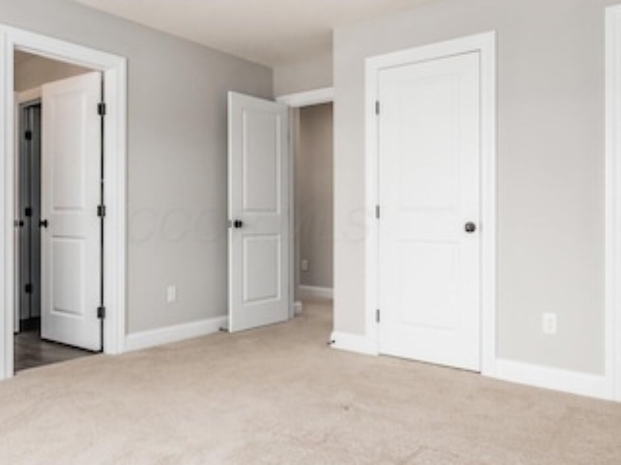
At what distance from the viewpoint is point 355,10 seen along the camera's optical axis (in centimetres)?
399

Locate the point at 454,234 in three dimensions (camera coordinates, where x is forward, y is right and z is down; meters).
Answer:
(3.85, 0.91, 0.01)

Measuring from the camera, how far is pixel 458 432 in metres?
2.71

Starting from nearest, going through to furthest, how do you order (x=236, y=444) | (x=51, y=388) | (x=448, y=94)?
1. (x=236, y=444)
2. (x=51, y=388)
3. (x=448, y=94)

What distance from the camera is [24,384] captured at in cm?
319

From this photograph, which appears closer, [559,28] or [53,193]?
[559,28]

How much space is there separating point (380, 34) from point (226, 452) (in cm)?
302

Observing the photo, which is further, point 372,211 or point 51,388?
point 372,211

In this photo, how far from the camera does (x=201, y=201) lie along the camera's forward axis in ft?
15.5

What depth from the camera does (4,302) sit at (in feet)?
10.7

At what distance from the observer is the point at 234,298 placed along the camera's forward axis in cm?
479

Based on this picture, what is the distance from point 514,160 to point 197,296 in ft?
8.53

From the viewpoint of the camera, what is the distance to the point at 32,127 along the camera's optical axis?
513cm

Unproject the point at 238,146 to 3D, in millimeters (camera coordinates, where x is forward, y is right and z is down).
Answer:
(4789, -624, -726)

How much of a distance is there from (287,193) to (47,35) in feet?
8.26

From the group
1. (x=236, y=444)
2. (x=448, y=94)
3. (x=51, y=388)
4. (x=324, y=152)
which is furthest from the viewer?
(x=324, y=152)

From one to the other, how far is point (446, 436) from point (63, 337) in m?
3.01

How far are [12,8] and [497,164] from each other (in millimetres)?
3121

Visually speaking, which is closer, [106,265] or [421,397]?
[421,397]

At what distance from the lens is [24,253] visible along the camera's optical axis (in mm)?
5150

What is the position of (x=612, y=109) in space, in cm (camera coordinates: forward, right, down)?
(329, 161, -67)

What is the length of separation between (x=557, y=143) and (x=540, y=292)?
2.88ft

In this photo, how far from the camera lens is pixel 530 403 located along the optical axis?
10.5 feet
